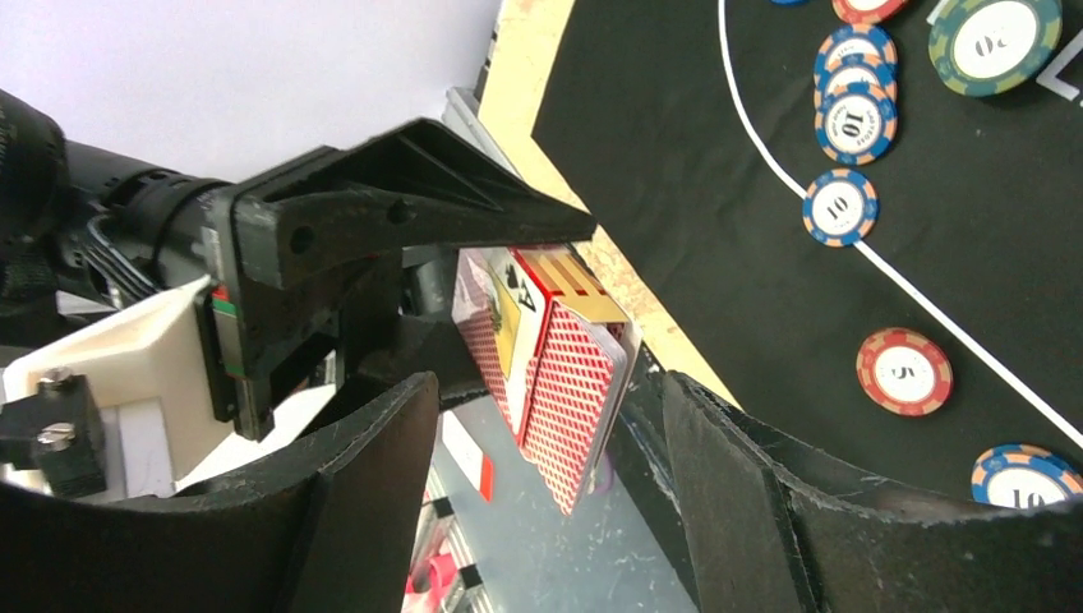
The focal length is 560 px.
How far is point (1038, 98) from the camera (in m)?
0.219
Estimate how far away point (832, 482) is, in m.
0.077
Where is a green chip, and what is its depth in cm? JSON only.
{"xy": [994, 37], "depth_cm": 21.3}
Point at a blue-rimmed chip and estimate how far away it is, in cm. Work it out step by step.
Location: (840, 210)
Opposite edges: (840, 169), (840, 247)
Size in the image = 247 - 169 = 78 px
Physical size ≈ 4.0 cm
Depth = focal length * physical size / size in the image = 560 * 4.0 / 78 = 28.7 cm
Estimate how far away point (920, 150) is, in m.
0.257
